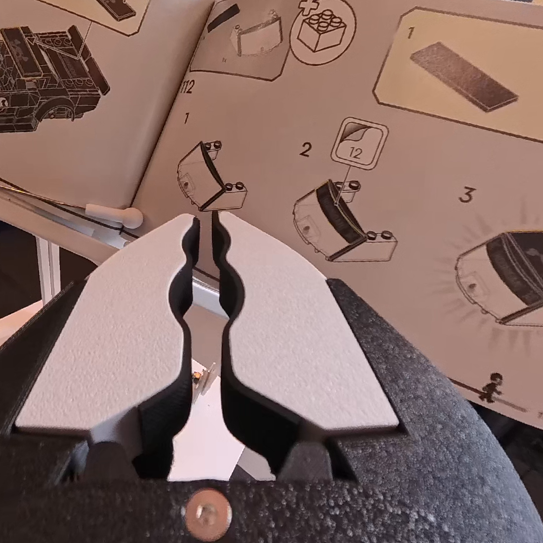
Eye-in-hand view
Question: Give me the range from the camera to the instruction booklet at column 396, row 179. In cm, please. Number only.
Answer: 14.4

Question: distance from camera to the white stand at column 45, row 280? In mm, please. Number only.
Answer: 263

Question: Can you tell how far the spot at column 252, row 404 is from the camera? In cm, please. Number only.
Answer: 7.1

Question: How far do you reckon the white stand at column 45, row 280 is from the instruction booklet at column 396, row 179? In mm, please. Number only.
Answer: 245

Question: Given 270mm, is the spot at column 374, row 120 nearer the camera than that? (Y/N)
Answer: Y

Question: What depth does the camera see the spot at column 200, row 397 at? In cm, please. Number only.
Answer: 34.0

